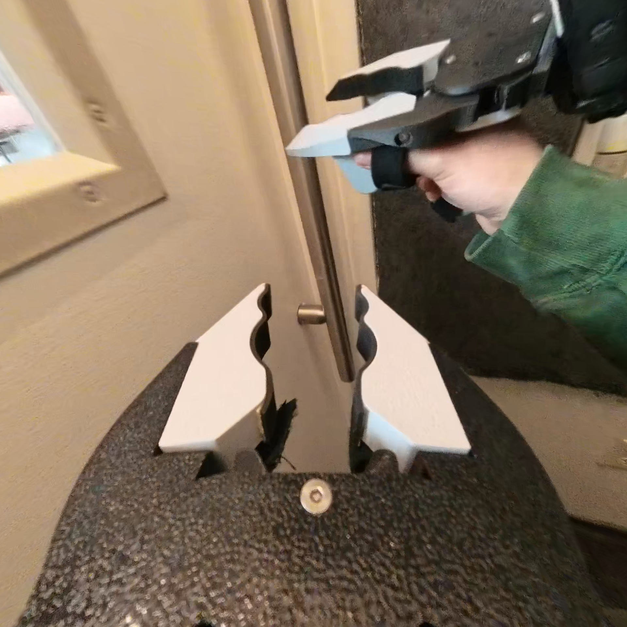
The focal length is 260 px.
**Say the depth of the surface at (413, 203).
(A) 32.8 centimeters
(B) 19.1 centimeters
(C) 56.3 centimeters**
A

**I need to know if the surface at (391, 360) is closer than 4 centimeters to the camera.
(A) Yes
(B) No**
B

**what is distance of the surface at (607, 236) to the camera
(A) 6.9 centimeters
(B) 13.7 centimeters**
B

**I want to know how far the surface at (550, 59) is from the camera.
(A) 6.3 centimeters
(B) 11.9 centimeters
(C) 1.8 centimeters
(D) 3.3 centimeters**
B

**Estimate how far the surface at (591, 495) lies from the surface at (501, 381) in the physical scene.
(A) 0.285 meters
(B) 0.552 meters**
B

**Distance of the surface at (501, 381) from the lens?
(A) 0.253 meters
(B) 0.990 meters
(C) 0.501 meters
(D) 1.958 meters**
C

